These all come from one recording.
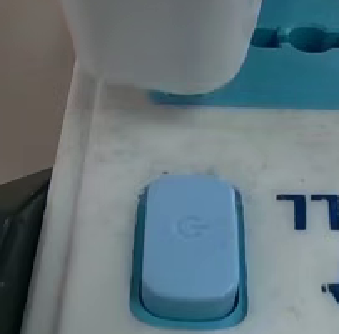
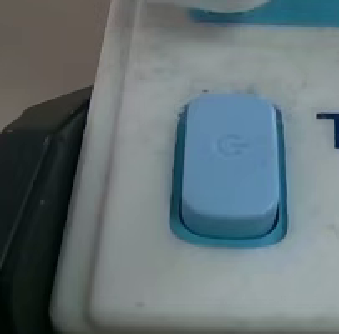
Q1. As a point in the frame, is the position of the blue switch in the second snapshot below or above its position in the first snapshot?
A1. Above.

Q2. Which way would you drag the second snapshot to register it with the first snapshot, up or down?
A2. Down.

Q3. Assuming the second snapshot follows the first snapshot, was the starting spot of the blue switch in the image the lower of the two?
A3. Yes.

